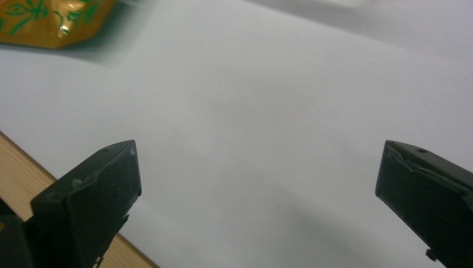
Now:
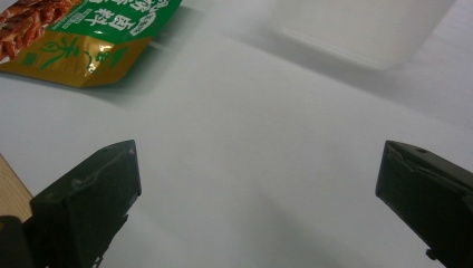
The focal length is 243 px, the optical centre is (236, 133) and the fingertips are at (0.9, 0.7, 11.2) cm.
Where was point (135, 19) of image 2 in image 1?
out of view
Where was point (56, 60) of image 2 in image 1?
[25, 23]
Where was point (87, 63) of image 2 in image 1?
[59, 23]
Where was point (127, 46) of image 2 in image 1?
[97, 2]
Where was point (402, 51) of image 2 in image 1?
out of view
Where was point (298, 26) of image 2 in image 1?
out of view
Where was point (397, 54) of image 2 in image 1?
out of view
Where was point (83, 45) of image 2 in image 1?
[51, 4]
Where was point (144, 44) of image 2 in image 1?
[113, 0]
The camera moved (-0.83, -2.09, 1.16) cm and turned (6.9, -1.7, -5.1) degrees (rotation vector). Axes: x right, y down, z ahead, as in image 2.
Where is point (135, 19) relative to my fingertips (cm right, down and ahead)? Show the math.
In image 1: out of view, so can't triangulate
Depth by eye ≈ 25.3 cm
Right of the camera = (x - centre x) * depth / focal length = (135 - 236) * 25.3 / 243 = -10.5 cm
Down from the camera = (y - centre y) * depth / focal length = (19 - 133) * 25.3 / 243 = -11.9 cm
Offset = (right, down, depth) - fingertips = (-10.5, -11.9, 25.3) - (0.9, 0.7, 11.2) = (-11.4, -12.6, 14.1) cm
Would closing now pinch that exact spot? no
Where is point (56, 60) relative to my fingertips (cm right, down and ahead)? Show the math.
In image 1: (25, 23)
Lens distortion: small
Without the rotation = (25, 23) rotated by (-6.9, 1.7, 5.1) degrees = (56, 42)
Parallax in y = 42 - 60 = -18 px
Pixels from centre = 42 - 133 = -91 px
Depth = (focal length * move down - pixels from centre * move ahead) / parallax = (243 * (-2.09) - (-91) * 1.16) / (-18) = (-507.87 - (-105.56)) / (-18) = -402.31 / (-18) = 22.4 cm
Right of the camera ≈ -16.8 cm
Down from the camera ≈ -6.8 cm
Offset = (right, down, depth) - fingertips = (-16.8, -6.8, 22.4) - (0.9, 0.7, 11.2) = (-17.7, -7.5, 11.2) cm
Would closing now pinch that exact spot? no
